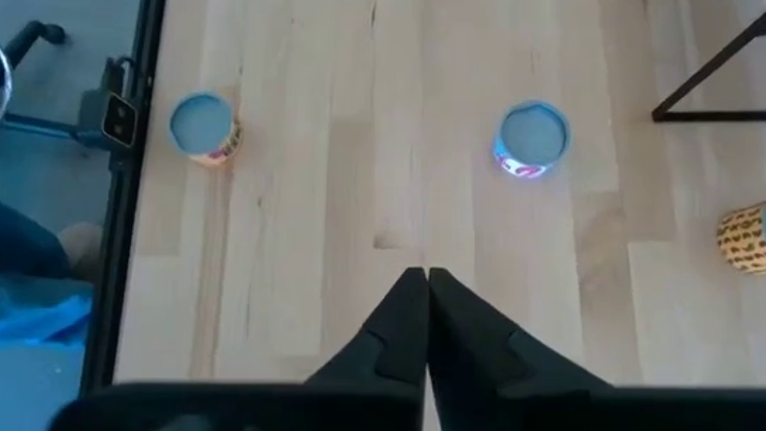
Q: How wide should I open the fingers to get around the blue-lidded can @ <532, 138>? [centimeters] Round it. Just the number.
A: 7
